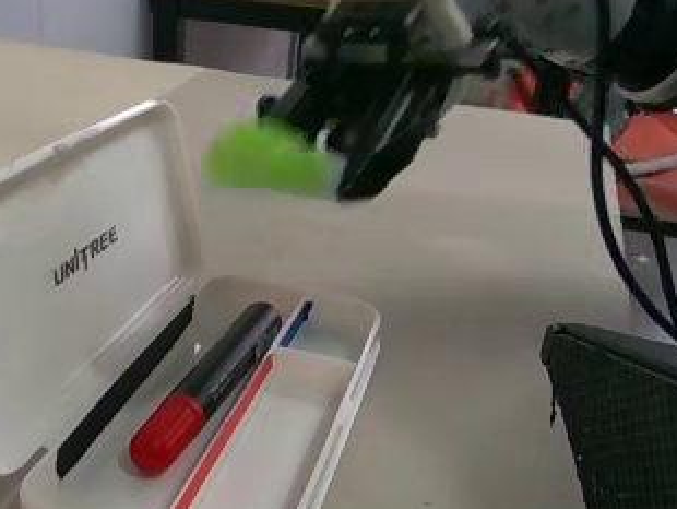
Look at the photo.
Tell me how far into the scene point (610, 97) sits, measured from the camera. In inches, please.
=> about 17.5 inches
what depth is point (361, 354) at
In inches, please.
=> about 14.1 inches
How far does point (84, 438) sit from point (317, 322) in inches?
=> about 5.5 inches
Please tell me the depth of point (84, 438) as seen from the camera. In inches, please.
=> about 11.6 inches
